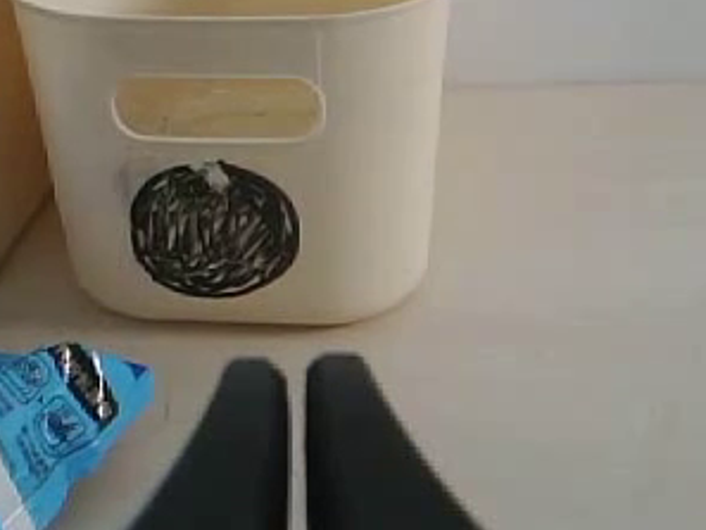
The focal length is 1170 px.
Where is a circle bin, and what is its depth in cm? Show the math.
Position in the image: (236, 43)
Opposite edges: (34, 89), (440, 89)
Span in pixels = 440 - 34 = 406 px
Actual span ≈ 15.7 cm
Depth = focal length · actual span / span in pixels = 1170 · 15.7 / 406 = 45.2 cm
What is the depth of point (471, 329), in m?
0.485
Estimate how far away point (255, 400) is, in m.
0.105
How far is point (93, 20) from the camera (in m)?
0.419
